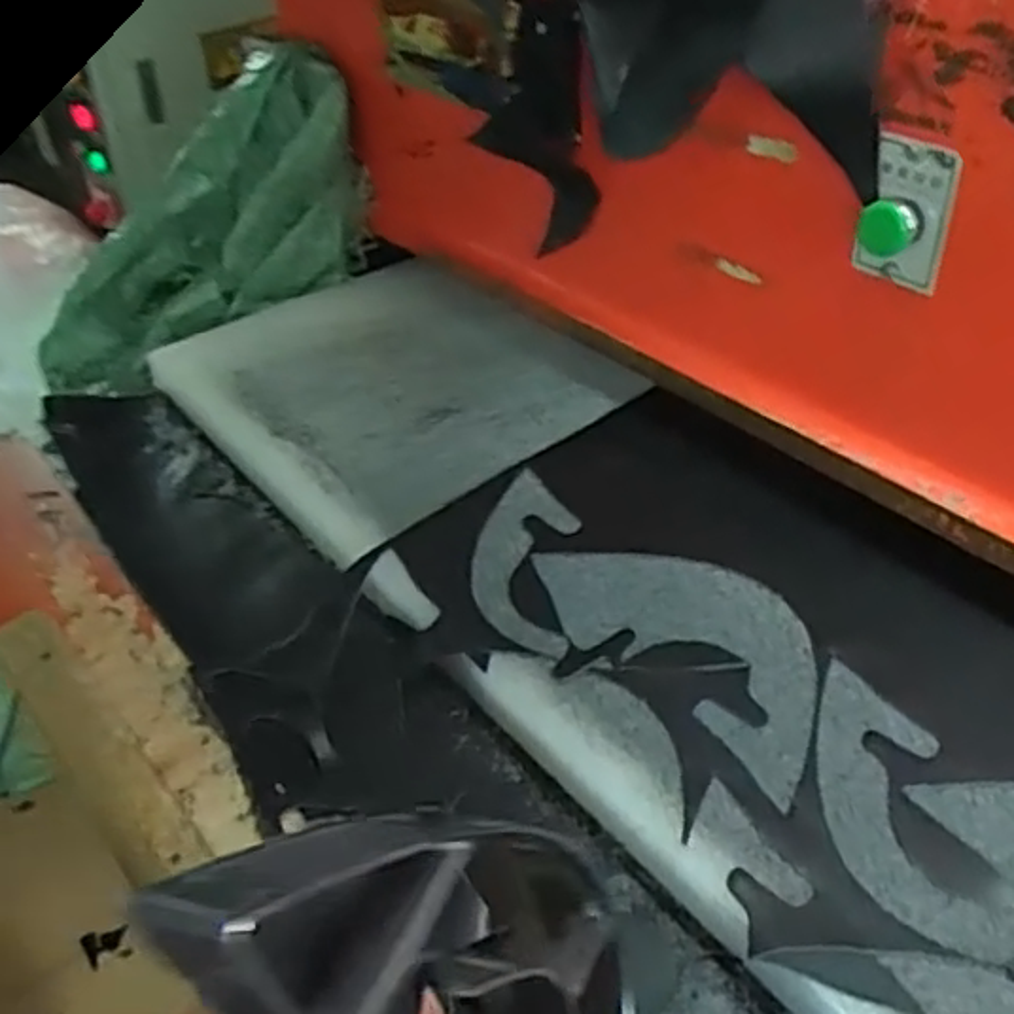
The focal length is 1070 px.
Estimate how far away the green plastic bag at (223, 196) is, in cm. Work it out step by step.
Edges: (323, 54), (54, 395)
Actual size ≈ 41.6 cm
Apparent size = sqrt((323 - 54)^2 + (395 - 54)^2) = 434 px
Distance from the camera = focal length * actual size / apparent size = 1070 * 41.6 / 434 = 102.6 cm
